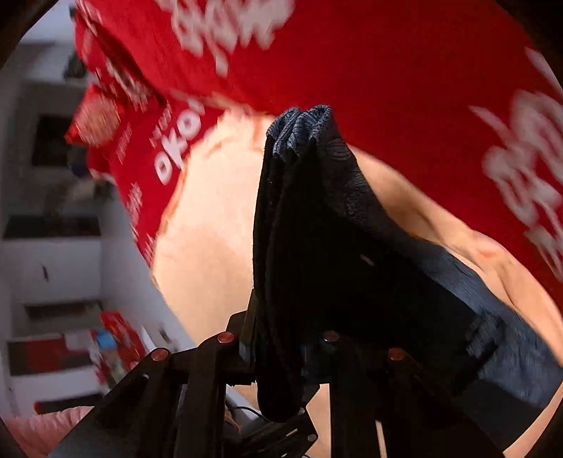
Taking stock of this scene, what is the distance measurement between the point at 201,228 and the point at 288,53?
313 millimetres

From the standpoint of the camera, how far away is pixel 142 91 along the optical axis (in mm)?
591

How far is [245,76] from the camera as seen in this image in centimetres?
19.7

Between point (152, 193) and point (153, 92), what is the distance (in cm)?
44.8

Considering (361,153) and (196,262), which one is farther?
(196,262)

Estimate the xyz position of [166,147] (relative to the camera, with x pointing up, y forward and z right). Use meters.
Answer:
(0.223, 0.494, -0.307)

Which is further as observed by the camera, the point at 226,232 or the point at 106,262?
the point at 106,262

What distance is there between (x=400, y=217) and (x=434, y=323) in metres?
0.129

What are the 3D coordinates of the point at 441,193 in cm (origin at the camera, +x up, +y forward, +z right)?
(3.9, 18.0, 16.8)

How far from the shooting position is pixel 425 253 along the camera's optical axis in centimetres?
19.8

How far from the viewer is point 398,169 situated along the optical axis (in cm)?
20.8

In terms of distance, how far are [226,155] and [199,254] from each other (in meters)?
0.181

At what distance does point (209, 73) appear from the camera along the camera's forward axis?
21.7 cm

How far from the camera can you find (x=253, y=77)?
194mm

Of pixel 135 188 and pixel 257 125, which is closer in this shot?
pixel 257 125

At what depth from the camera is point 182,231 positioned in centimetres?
40.2

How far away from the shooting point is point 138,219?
1.815ft
